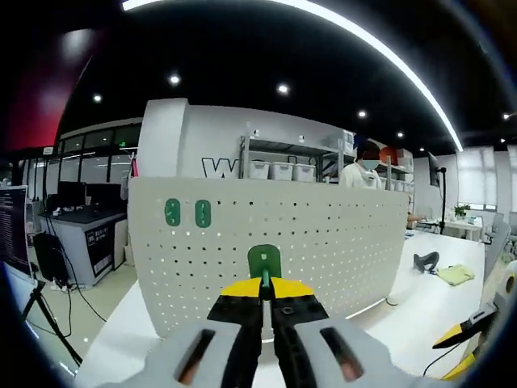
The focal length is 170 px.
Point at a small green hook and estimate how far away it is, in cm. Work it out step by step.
Pixel: (264, 263)
Endpoints: (249, 270), (280, 268)
Size in pixels = √((280 − 249)² + (270 − 268)²) = 31 px
True size ≈ 2.3 cm
Distance = focal length × true size ÷ size in pixels = 170 × 2.3 ÷ 31 = 12.6 cm
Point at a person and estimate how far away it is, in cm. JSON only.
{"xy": [365, 166], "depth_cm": 140.0}
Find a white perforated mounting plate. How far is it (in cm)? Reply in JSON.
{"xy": [323, 242], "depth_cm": 31.5}
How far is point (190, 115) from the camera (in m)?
2.453
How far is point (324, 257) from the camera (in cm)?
31.8
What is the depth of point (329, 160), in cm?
305.8
